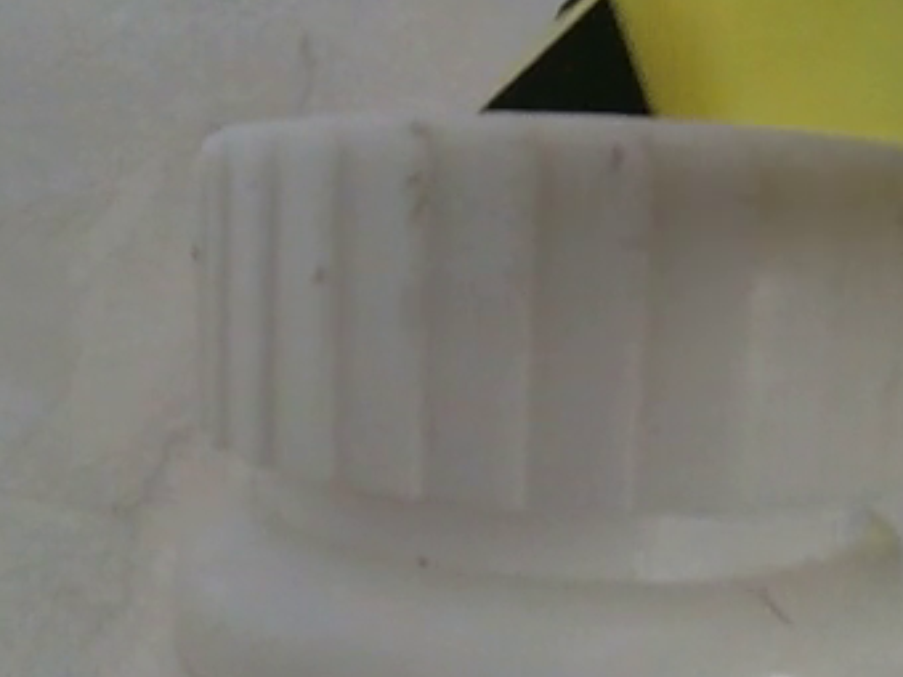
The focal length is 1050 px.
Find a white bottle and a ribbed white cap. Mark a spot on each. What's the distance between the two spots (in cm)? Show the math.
White bottle: pixel (559, 633), depth ≈ 4.1 cm
Ribbed white cap: pixel (505, 309), depth ≈ 3.9 cm
Offset in the image plane ≈ 1.3 cm
Depth offset = 4.1 − 3.9 = 0.2 cm
Straight-line distance = √(offset in the image plane² + depth offset²) = √(1.3² + 0.2²) = 1.3 cm
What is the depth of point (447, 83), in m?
0.470
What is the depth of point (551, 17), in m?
0.520
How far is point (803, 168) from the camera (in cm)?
4.0
